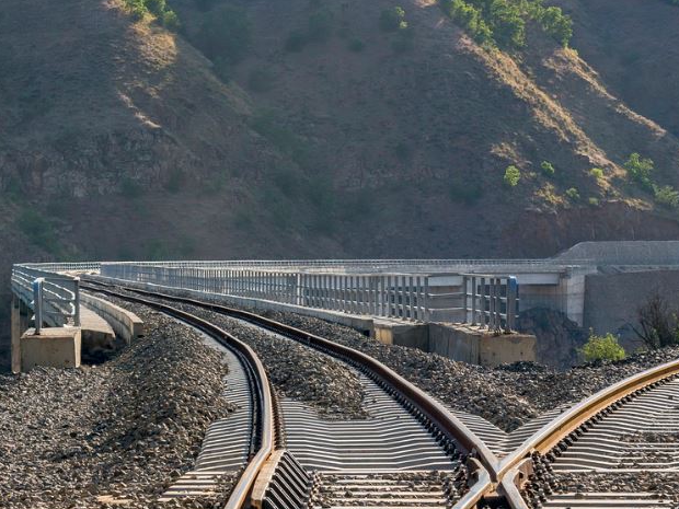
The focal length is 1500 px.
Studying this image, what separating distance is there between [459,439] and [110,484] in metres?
2.99

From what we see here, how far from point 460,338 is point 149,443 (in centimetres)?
1450

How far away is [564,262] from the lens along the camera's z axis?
77460 millimetres

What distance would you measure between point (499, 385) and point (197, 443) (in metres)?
5.80

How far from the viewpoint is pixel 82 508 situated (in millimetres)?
10506

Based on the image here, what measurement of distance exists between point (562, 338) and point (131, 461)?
5866cm

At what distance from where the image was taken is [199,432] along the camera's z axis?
47.3 ft

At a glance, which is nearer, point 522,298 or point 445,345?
point 445,345

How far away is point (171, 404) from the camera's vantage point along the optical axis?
630 inches

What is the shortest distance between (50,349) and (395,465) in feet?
49.0

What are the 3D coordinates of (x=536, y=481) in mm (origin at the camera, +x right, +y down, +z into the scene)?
(1444, 1671, 10903)

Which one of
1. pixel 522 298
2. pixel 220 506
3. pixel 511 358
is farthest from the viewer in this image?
pixel 522 298

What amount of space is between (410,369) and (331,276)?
18.2 m

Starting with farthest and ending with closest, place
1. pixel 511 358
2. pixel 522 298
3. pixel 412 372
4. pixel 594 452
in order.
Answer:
pixel 522 298 → pixel 511 358 → pixel 412 372 → pixel 594 452

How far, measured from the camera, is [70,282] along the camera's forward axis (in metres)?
29.0

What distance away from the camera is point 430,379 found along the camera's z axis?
18.6m

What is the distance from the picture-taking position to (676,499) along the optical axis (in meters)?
10.3

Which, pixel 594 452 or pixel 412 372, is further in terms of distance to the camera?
pixel 412 372

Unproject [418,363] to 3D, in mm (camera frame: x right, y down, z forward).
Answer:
(1100, 1521, 20767)

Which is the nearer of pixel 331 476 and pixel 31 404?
pixel 331 476

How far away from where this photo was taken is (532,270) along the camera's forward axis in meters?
71.3

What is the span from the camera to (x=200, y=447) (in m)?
13.5

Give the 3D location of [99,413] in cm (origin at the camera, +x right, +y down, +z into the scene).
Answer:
(-294, 196, 1870)
